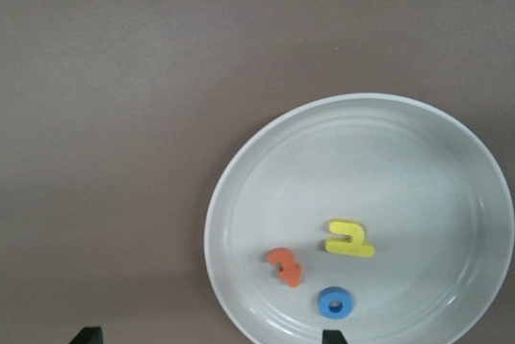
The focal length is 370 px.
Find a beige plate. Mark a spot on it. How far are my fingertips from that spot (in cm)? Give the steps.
Where the fingertips would meet: at (215, 337), depth ≈ 16.4 cm
Beige plate: at (248, 172), depth ≈ 25.1 cm
Forward = object depth − fingertip depth = 25.1 − 16.4 = 8.7 cm
Right of the fingertips ≈ 1.7 cm
Down from the fingertips ≈ -8.0 cm
Straight-line distance = √(forward² + right² + down²) = √(8.7² + 1.7² + (-8.0)²) = 11.9 cm
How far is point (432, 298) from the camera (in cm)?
26.7
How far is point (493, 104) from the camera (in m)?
0.237
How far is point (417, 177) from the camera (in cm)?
24.8
